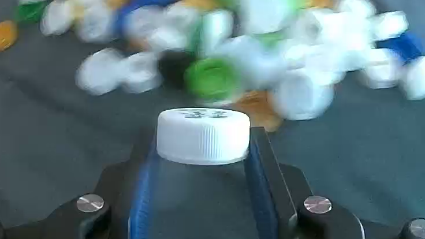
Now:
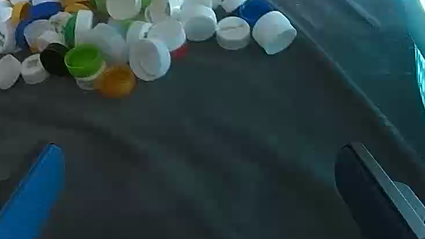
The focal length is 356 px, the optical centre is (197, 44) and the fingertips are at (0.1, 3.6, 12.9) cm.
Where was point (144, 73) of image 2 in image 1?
[293, 110]
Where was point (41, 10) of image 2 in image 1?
out of view
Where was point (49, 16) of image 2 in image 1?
[164, 6]
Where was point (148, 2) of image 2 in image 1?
[296, 17]
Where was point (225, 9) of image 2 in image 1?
[373, 37]
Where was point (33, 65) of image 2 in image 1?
[139, 69]
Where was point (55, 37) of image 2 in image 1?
[178, 40]
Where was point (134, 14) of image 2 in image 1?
[278, 28]
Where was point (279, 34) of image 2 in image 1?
out of view
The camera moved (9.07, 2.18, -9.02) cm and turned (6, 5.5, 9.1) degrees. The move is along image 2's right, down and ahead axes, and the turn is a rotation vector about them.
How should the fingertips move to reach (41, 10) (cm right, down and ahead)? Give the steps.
In image 1: out of view, so can't triangulate
Estimated depth ≈ 32.9 cm
Right of the camera ≈ -15.5 cm
Down from the camera ≈ -3.4 cm
From the fingertips = (right, down, depth) − fingertips = (-15.5, -3.4, 32.9) − (0.1, 3.6, 12.9) = (-15.6, -7.0, 20.0) cm
Between the fingers? no
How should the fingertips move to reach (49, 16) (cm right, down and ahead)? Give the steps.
In image 1: (164, 6)
Lens distortion: too large to triangulate
Estimated depth ≈ 33.3 cm
Right of the camera ≈ -14.7 cm
Down from the camera ≈ -2.8 cm
From the fingertips = (right, down, depth) − fingertips = (-14.7, -2.8, 33.3) − (0.1, 3.6, 12.9) = (-14.8, -6.4, 20.4) cm
Between the fingers? no
